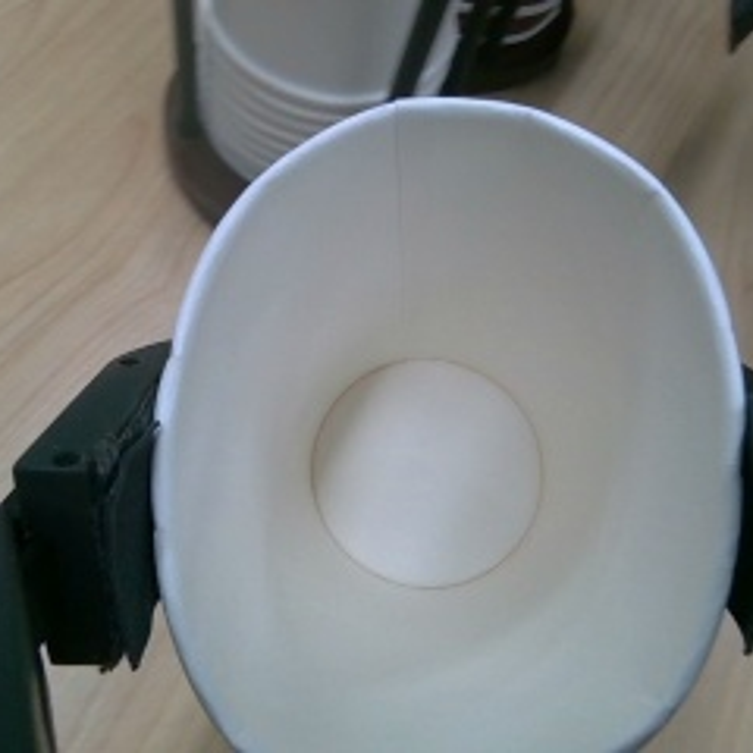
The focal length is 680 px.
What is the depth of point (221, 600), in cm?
8.3
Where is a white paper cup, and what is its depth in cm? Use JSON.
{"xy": [447, 491], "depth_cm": 12.7}
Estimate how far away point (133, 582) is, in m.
0.074
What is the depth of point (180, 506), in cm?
8.0
